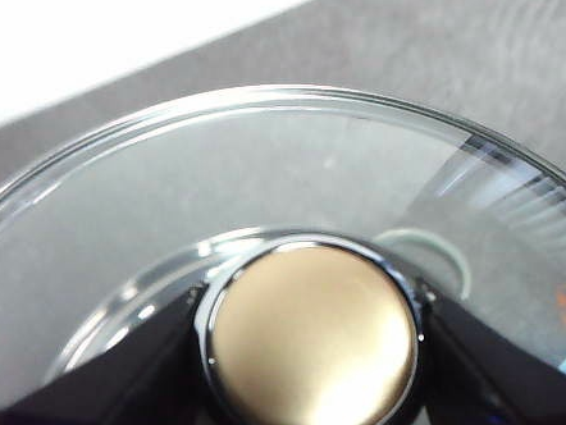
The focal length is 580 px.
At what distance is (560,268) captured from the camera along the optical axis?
0.18 m

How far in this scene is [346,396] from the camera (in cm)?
9.6

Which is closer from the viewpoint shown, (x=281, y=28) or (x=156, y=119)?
(x=156, y=119)

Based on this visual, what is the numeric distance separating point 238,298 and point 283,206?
0.363 ft

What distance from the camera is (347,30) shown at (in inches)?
31.51

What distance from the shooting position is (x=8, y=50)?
62.7 cm

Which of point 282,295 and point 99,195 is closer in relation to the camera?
point 282,295

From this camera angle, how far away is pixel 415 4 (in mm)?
843

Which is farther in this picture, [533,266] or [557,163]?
[557,163]

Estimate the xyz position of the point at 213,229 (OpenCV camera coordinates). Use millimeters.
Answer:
(-25, 6, 208)

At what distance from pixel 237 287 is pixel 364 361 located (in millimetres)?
27

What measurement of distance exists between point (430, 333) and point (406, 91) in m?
0.63

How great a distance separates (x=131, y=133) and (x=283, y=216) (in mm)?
62

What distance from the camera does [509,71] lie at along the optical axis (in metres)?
0.72

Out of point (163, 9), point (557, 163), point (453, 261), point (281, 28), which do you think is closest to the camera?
point (453, 261)

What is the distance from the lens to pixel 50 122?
26.59 inches

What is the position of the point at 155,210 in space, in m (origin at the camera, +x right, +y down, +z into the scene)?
(-0.043, -0.001, 0.201)

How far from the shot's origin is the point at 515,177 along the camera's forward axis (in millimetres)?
199

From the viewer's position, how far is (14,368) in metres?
0.17

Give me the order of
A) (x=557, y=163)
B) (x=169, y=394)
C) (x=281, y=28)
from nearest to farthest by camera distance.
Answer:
(x=169, y=394) → (x=557, y=163) → (x=281, y=28)

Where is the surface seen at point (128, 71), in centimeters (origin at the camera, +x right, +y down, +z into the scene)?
(-19.5, -18.0, 74.0)

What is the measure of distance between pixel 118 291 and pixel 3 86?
554 mm
